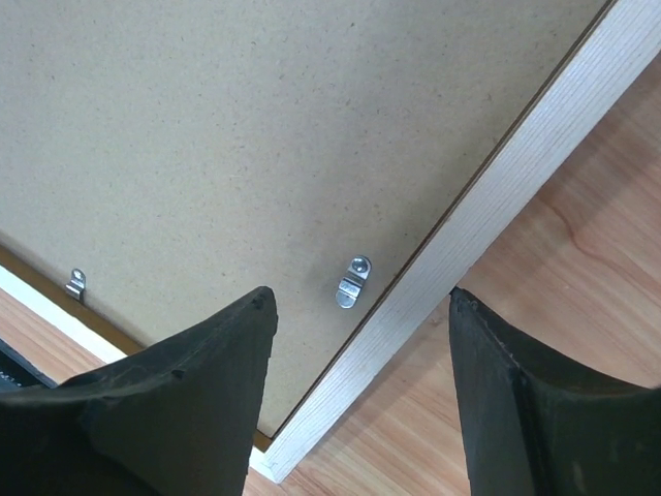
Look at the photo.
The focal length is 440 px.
Straight-line range from the fingertips to the backing at (198, 134): 9 cm.
Ignoring sideways offset, the small clip at (352, 281) is ahead of the fingertips along the approach axis by 2 cm.
